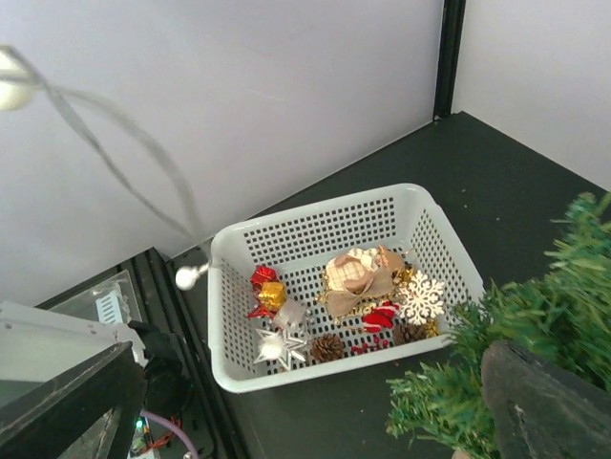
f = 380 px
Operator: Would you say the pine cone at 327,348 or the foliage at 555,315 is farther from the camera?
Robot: The pine cone
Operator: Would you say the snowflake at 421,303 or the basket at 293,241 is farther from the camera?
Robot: The basket
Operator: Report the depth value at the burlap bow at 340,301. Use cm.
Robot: 57.5 cm
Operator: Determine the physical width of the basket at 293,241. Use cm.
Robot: 35.3 cm
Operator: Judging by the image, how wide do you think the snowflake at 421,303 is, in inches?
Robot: 2.3 in
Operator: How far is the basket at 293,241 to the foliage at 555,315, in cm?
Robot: 45.7 cm
